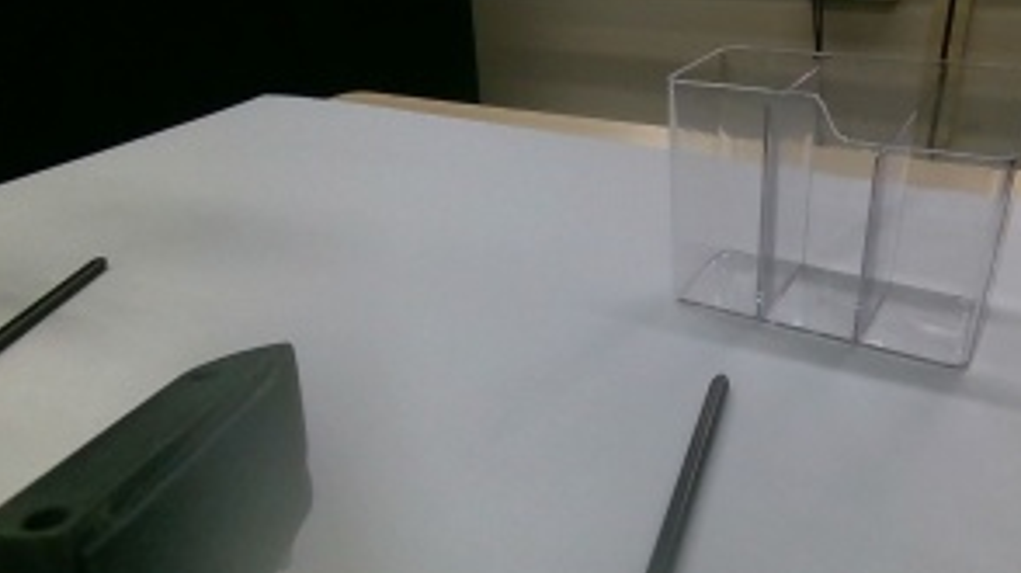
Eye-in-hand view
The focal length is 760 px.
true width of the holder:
126 millimetres
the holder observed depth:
270 millimetres
